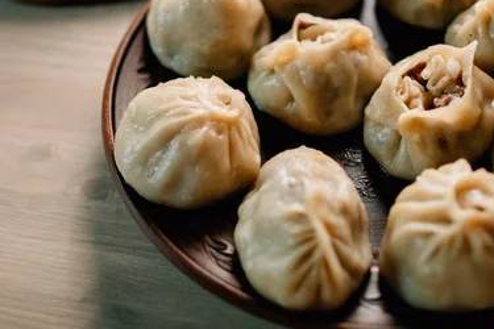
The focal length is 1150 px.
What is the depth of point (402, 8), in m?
0.615
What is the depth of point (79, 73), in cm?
67.9
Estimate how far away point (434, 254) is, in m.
0.488
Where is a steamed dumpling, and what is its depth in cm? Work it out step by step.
Location: (303, 232)
Opposite edges: (295, 149), (312, 309)
Apparent size = √((312 - 295)² + (309 - 149)²) = 161 px
Actual size ≈ 7.0 cm
Distance = focal length · actual size / apparent size = 1150 · 7.0 / 161 = 50.0 cm
